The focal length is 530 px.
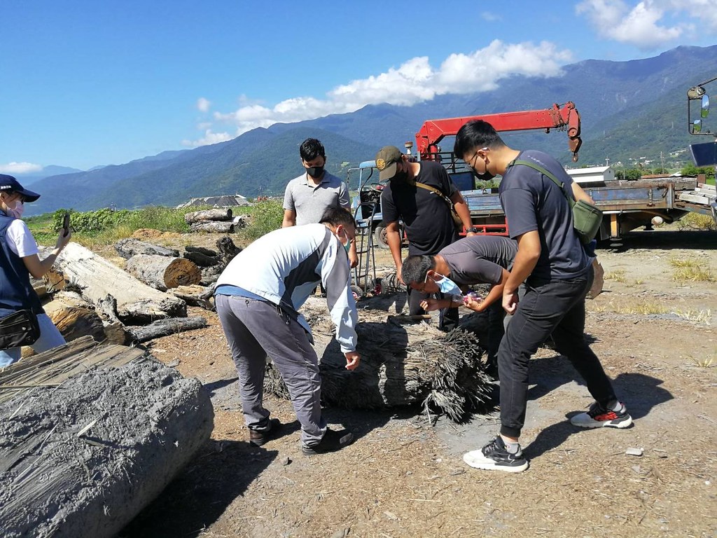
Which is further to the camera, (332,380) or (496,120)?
(496,120)

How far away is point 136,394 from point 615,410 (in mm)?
2860

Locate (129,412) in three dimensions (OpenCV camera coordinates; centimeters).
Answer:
(-118, 74, 274)

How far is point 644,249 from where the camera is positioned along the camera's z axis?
37.1ft

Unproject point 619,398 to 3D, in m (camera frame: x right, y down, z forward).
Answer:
(1.89, 0.94, 3.85)

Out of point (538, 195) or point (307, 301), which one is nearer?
point (538, 195)

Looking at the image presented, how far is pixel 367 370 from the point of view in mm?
3752

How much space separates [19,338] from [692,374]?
4.80 m

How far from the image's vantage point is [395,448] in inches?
133

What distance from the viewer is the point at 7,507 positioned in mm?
2049

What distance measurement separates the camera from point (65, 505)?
7.33ft

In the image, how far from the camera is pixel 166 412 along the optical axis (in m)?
2.87

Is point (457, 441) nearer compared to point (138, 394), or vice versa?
point (138, 394)

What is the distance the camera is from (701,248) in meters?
11.0

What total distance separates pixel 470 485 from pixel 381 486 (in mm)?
492

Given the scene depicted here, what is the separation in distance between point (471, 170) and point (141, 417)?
91.8 inches

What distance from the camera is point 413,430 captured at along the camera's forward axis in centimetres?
361

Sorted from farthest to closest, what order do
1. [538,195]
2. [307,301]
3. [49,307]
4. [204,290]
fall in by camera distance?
[204,290]
[49,307]
[307,301]
[538,195]

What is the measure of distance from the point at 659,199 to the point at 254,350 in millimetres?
9937

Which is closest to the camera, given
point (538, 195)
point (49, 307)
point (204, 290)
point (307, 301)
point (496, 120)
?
point (538, 195)

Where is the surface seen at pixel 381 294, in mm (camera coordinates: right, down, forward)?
(284, 309, 6422)

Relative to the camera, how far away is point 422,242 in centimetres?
432

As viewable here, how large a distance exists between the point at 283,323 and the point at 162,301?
455 cm
